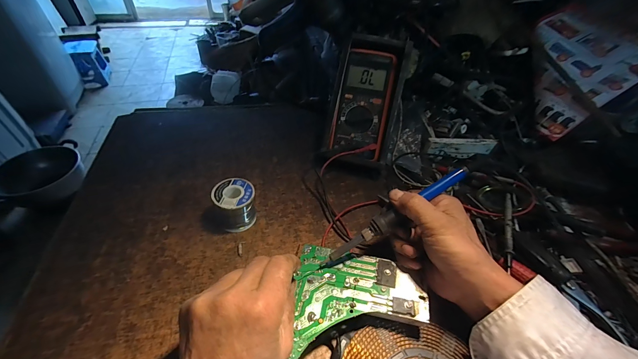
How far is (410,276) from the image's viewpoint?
302 millimetres

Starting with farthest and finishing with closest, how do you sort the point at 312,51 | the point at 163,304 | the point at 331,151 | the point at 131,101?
the point at 131,101 > the point at 312,51 > the point at 331,151 > the point at 163,304

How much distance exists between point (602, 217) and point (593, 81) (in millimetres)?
285

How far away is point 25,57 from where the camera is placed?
5.258 ft

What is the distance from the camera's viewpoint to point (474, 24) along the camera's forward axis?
58.4cm

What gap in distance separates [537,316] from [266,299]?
0.736 ft

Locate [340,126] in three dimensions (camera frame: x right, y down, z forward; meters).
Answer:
(0.036, -0.088, 0.460)

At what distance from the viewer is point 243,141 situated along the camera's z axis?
507mm

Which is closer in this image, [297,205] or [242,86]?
[297,205]

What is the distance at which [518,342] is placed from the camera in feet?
0.753

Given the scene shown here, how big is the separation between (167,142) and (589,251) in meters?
0.648

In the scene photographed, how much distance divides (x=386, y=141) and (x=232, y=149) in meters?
0.265

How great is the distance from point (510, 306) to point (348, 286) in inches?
5.72

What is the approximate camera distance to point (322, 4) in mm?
449

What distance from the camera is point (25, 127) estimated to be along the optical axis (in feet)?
4.808

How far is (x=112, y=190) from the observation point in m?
0.393

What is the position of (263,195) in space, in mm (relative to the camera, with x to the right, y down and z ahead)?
(-84, 25, 415)

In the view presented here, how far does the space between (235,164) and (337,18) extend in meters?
0.304

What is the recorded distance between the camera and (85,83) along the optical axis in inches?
85.08

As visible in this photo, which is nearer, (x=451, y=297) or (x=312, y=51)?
(x=451, y=297)

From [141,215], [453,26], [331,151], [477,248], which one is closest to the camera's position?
[477,248]

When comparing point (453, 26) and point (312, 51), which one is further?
point (312, 51)

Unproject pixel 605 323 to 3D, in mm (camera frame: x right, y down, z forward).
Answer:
(332, 167, 320)
